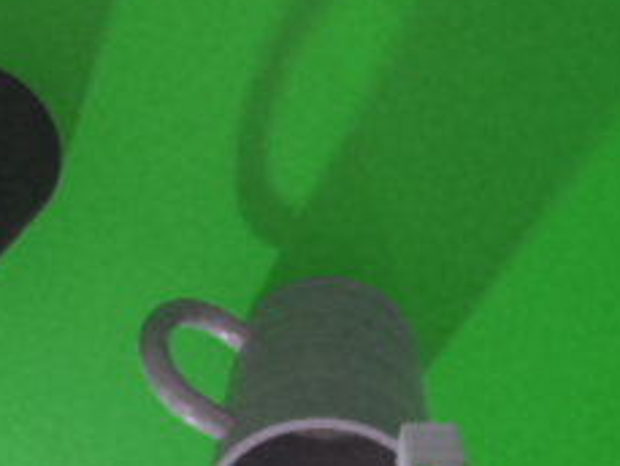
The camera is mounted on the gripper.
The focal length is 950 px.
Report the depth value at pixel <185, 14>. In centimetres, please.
33.1 centimetres
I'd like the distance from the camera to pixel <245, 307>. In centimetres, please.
36.8 centimetres
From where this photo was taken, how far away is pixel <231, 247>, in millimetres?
360 millimetres
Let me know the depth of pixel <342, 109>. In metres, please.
0.341 metres
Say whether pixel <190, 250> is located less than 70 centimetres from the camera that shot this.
yep
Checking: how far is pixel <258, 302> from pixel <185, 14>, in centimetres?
11.1 centimetres
